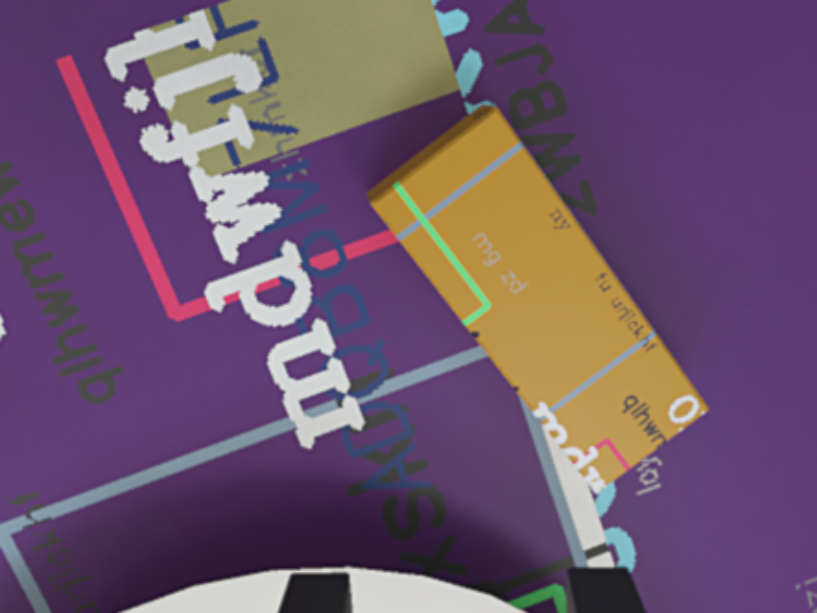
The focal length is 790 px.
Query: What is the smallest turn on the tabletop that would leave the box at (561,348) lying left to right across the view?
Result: About 53°
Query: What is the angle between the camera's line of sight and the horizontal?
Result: About 72°
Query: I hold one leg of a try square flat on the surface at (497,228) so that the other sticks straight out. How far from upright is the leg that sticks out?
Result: About 0°
